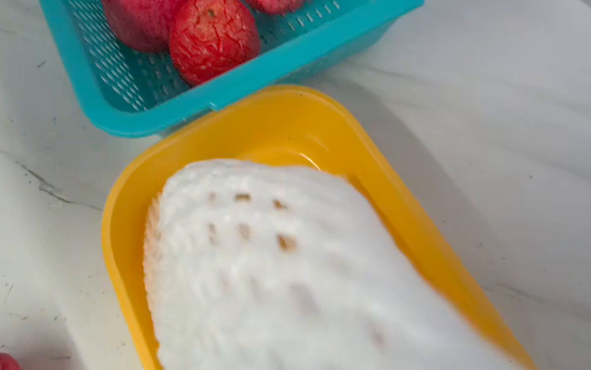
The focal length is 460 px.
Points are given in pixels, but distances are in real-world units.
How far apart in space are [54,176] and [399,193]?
0.244 meters

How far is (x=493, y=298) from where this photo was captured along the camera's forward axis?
32.3 cm

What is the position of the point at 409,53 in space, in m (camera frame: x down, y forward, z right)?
(-0.102, 0.378, 0.091)

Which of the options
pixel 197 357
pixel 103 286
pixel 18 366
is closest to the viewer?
pixel 197 357

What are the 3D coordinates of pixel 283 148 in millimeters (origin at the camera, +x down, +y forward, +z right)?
(-26, 335, -10)

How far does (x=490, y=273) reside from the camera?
0.328 m

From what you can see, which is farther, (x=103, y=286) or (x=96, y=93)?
(x=103, y=286)

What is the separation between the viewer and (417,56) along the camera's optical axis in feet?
1.237

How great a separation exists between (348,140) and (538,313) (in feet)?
0.514

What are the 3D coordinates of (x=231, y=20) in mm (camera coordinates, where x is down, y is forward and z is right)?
(-107, 302, -45)

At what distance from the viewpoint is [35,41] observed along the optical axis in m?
0.359

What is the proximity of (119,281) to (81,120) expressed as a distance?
0.155m

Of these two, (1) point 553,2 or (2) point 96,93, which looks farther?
(1) point 553,2

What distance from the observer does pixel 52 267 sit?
30.5 cm

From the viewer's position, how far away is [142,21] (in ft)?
1.024

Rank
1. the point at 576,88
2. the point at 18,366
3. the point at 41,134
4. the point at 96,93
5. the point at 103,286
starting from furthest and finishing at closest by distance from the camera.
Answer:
the point at 576,88
the point at 41,134
the point at 103,286
the point at 18,366
the point at 96,93

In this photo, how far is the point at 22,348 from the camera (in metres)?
0.289

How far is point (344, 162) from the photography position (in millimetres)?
303

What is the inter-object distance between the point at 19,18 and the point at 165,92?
0.518 ft

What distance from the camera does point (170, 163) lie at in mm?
281

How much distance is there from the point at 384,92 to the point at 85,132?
9.27 inches

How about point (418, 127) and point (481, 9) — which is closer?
point (418, 127)

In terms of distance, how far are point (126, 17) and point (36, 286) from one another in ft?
0.608
